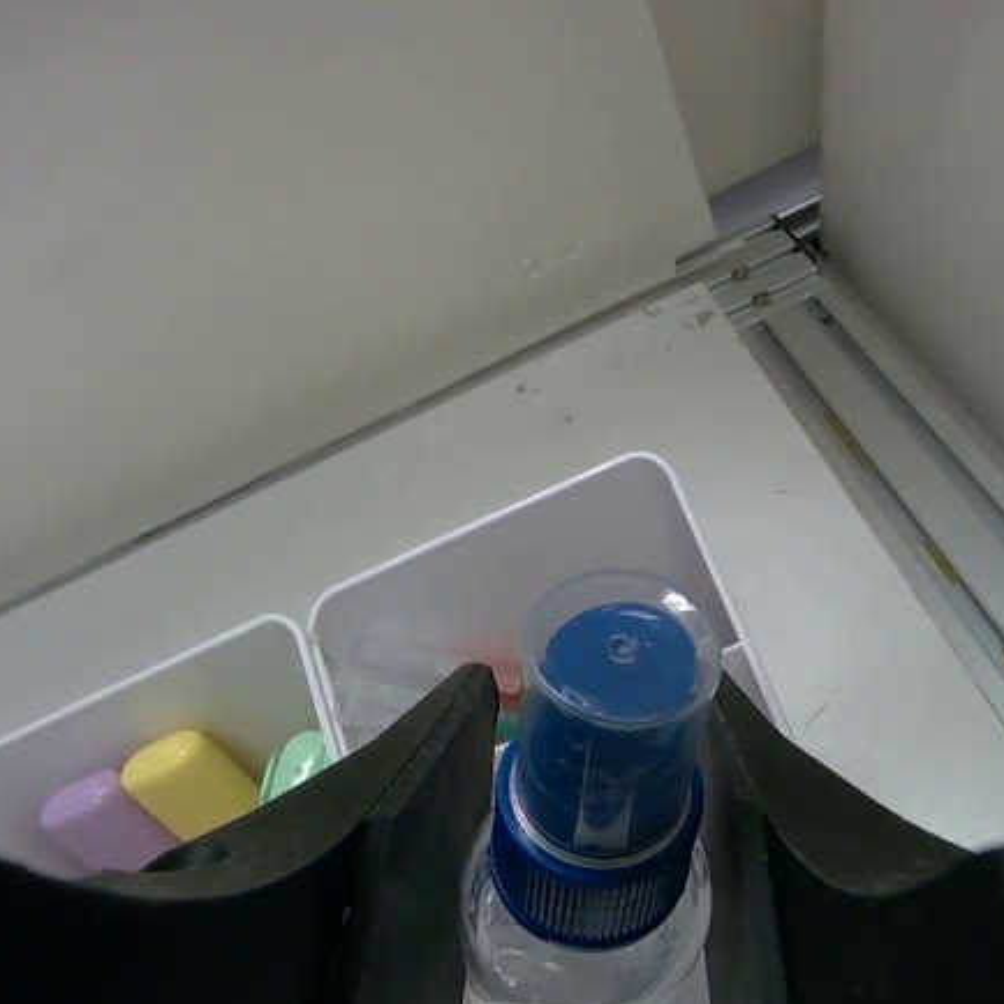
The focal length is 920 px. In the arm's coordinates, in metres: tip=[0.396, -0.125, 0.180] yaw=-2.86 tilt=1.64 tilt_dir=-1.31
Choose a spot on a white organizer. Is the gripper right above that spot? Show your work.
White organizer: at (447, 602)
Going straight down, the gripper lands at: (794, 997)
Offset right in the image ≈ -0.053 m
Offset up in the image ≈ 0.060 m
Image right, in the arm's axes = (cos(yaw), sin(yaw)) = (cos(-2.86), sin(-2.86)) = (-0.961, -0.278)
Image up, in the arm's axes = (-sin(yaw), cos(yaw)) = (0.278, -0.961)
Move = offset right × image right + offset up × image up = -0.053 × (-0.961, -0.278) + 0.060 × (0.278, -0.961) = (0.068, -0.043) m
New position = tip + move = (0.396, -0.125) + (0.068, -0.043) = (0.464, -0.168) m
Length of the move = √(0.068² + (-0.043)²) = 0.080 m
Lined up (within 0.02 m)? 0.080 ≥ 0.02, so no
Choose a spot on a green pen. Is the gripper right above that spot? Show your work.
Green pen: at (299, 753)
Going straight down, the gripper lands at: (794, 997)
Offset right in the image ≈ -0.089 m
Offset up in the image ≈ 0.027 m
Image right, in the arm's axes = (cos(yaw), sin(yaw)) = (cos(-2.86), sin(-2.86)) = (-0.961, -0.278)
Image up, in the arm's axes = (-sin(yaw), cos(yaw)) = (0.278, -0.961)
Move = offset right × image right + offset up × image up = -0.089 × (-0.961, -0.278) + 0.027 × (0.278, -0.961) = (0.093, -0.001) m
New position = tip + move = (0.396, -0.125) + (0.093, -0.001) = (0.489, -0.126) m
Length of the move = √(0.093² + (-0.001)²) = 0.093 m
Lined up (within 0.02 m)? 0.093 ≥ 0.02, so no
